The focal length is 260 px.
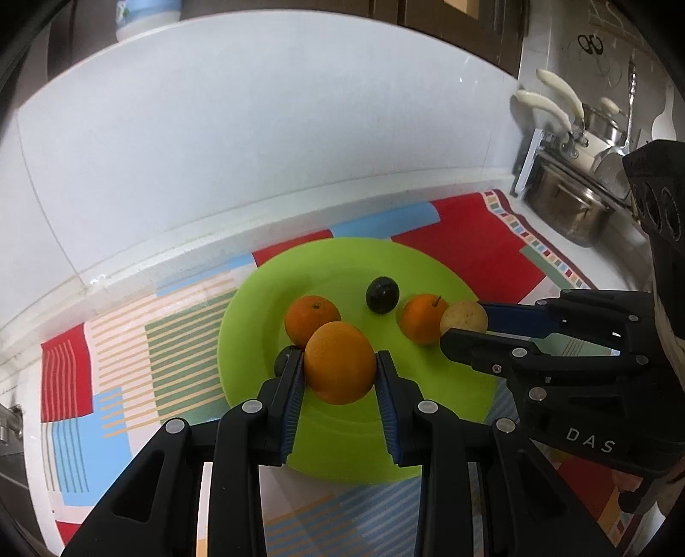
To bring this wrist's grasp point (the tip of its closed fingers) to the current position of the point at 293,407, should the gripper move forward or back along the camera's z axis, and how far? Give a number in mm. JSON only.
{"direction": "back", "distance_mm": 42}

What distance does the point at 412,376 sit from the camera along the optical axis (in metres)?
0.18

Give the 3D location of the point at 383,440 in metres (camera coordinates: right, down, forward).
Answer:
(0.028, 0.094, 0.145)

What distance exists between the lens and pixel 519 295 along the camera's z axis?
0.25 meters

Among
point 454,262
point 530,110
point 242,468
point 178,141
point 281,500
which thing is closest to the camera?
point 242,468

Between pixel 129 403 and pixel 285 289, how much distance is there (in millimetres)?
173

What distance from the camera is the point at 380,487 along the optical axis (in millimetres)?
131

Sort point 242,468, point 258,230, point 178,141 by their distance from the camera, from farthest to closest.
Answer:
point 258,230 → point 178,141 → point 242,468

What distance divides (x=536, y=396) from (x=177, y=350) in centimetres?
23.8

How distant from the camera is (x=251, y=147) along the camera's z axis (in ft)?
0.64

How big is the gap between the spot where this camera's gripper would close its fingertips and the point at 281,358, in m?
0.05

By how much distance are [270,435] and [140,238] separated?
0.733 feet

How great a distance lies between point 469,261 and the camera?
28.2 cm

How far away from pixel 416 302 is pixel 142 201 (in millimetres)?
244

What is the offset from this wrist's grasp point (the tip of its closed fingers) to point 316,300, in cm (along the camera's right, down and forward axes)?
(-1.6, -2.8, 5.4)

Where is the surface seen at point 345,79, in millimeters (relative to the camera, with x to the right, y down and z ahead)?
(5, -195, 185)

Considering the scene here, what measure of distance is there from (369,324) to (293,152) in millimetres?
171

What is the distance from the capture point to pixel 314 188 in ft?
0.85

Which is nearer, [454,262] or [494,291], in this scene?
[494,291]

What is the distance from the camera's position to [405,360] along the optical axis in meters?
0.19

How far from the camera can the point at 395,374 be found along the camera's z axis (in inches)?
3.90

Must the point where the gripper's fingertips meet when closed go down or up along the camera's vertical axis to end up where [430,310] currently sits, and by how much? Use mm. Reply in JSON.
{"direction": "up", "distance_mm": 20}

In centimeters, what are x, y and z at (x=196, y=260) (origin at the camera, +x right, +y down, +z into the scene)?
(-13.6, -2.9, 22.3)

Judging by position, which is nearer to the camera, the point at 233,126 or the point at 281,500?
the point at 281,500

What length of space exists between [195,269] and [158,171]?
0.10 m

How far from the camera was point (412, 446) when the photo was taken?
0.07 m

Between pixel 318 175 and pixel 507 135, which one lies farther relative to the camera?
pixel 507 135
